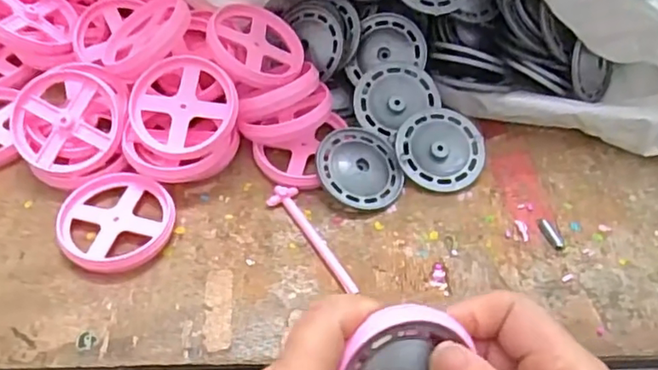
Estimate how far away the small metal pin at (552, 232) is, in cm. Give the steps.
Endpoints: (540, 218), (562, 249)
Actual size ~ 2.3 cm
Size in the image = sqrt((562 - 540)**2 + (249 - 218)**2) = 38 px
Focal length ~ 590 px
Depth = focal length * actual size / size in the image = 590 * 2.3 / 38 = 35.7 cm
